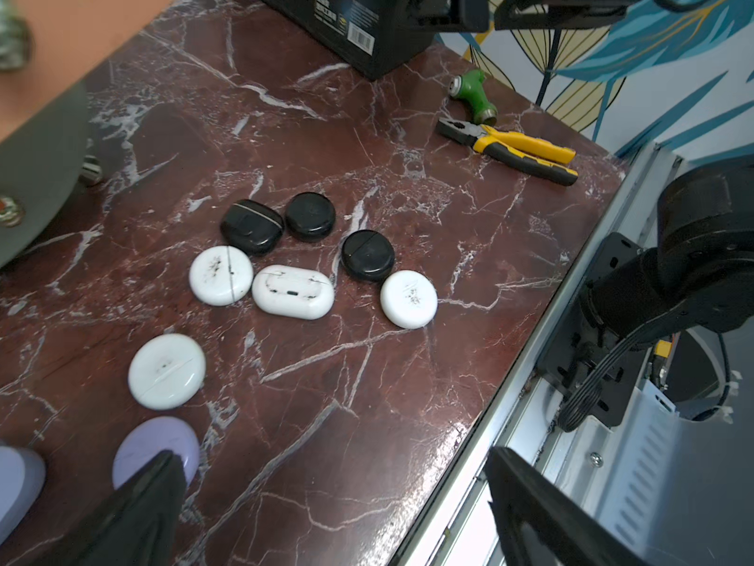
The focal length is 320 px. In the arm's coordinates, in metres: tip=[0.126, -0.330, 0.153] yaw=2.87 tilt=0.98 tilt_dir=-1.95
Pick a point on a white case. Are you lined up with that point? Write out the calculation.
White case: at (292, 291)
Where the gripper would land if it went straight down: (302, 465)
Error right in the picture ≈ -0.014 m
Error up in the picture ≈ 0.115 m
Picture right, in the arm's axes = (cos(yaw), sin(yaw)) = (cos(2.87), sin(2.87)) = (-0.963, 0.268)
Picture up, in the arm's axes = (-sin(yaw), cos(yaw)) = (-0.268, -0.963)
Move = error right × picture right + error up × picture up = -0.014 × (-0.963, 0.268) + 0.115 × (-0.268, -0.963) = (-0.017, -0.114) m
Goal = tip + move = (0.126, -0.330) + (-0.017, -0.114) = (0.109, -0.444) m
Distance to move = √((-0.017)² + (-0.114)²) = 0.115 m
Lined up (within 0.02 m)? 0.115 ≥ 0.02, so no
